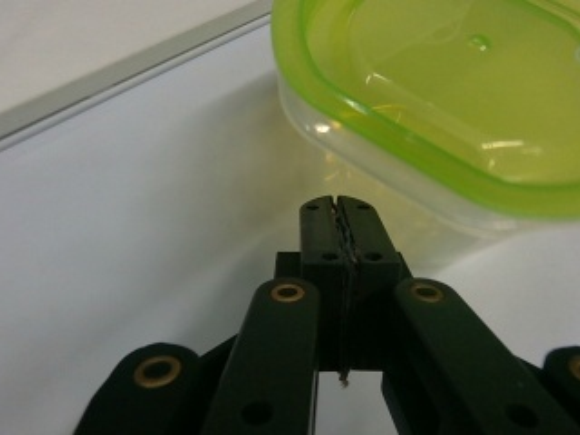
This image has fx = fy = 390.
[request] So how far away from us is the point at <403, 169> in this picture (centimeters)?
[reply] around 13.1 centimeters
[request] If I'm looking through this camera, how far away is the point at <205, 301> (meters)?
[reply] around 0.117 meters
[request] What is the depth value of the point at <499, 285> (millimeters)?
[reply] around 129 millimeters
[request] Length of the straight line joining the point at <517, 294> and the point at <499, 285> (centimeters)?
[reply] around 0.6 centimeters
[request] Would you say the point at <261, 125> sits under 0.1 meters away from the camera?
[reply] no
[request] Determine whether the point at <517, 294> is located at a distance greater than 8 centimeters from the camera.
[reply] yes
